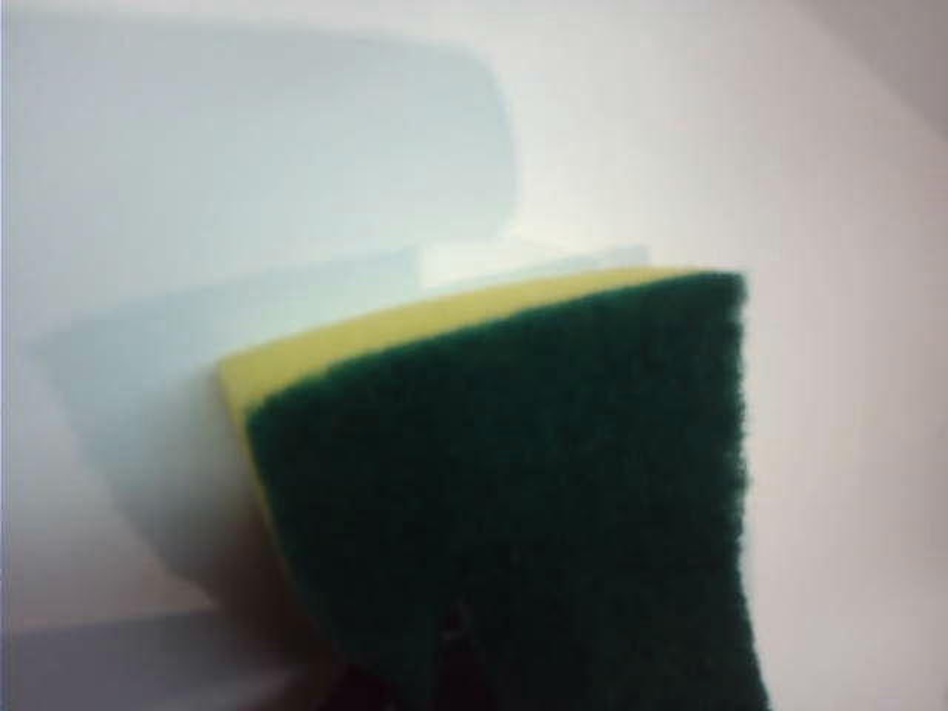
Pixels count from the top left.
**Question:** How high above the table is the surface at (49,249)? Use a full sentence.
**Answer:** Measured up from the table, the surface at (49,249) is at 0.0 in.

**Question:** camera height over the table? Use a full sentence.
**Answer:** The camera is 3.9 in above the table.

